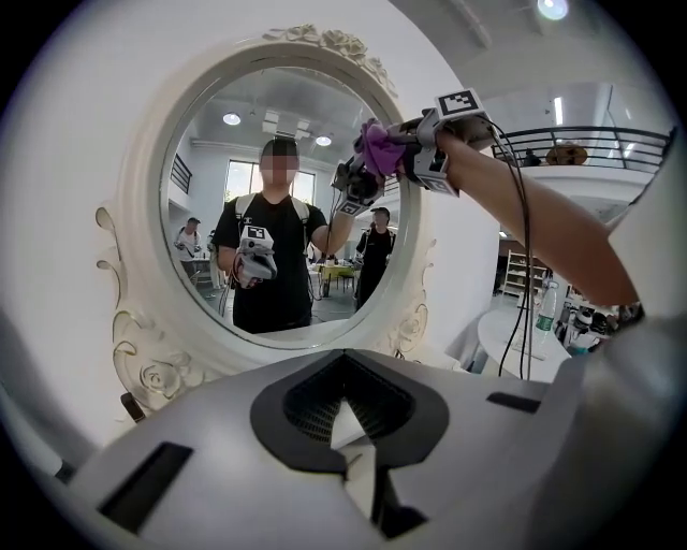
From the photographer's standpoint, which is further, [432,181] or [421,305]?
[421,305]

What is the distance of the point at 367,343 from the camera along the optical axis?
12.01 inches

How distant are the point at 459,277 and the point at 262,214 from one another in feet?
2.823

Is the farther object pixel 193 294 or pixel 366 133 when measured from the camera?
pixel 366 133

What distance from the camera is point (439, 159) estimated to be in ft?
0.602

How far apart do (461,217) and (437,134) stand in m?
0.414

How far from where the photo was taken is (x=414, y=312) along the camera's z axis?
1.268ft

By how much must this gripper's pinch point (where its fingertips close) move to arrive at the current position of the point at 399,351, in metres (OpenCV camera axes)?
(0.138, 0.148, 0.266)

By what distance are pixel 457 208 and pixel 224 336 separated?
67.6 cm

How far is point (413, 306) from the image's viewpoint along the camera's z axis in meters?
0.382

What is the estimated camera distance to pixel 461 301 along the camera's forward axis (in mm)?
609

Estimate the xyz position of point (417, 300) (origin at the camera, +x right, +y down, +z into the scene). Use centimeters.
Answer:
(18.7, 6.9, 38.3)

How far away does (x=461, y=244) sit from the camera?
50.0 centimetres

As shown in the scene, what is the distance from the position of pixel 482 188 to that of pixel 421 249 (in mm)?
195

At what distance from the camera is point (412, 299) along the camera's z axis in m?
0.372

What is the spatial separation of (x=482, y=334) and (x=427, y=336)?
533 millimetres

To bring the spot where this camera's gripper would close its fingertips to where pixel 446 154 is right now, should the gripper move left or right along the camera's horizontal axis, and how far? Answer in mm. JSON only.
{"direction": "right", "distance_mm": 140}

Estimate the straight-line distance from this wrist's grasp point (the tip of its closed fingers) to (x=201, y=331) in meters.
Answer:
0.189

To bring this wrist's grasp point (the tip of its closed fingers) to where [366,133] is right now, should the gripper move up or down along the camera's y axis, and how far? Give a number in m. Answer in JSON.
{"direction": "up", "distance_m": 0.318}

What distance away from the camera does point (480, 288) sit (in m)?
0.815

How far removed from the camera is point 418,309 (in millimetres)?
392

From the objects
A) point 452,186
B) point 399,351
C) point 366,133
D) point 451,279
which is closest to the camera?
point 452,186

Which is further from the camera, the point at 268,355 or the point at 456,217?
the point at 456,217

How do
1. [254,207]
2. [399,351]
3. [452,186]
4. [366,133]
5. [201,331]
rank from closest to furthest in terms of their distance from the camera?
[201,331] → [452,186] → [366,133] → [399,351] → [254,207]

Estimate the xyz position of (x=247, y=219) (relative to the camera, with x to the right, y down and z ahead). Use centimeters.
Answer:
(-41.3, -23.2, 62.8)

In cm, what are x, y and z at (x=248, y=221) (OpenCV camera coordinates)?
(-40.7, -22.2, 62.9)

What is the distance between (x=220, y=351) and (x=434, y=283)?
49.0 centimetres
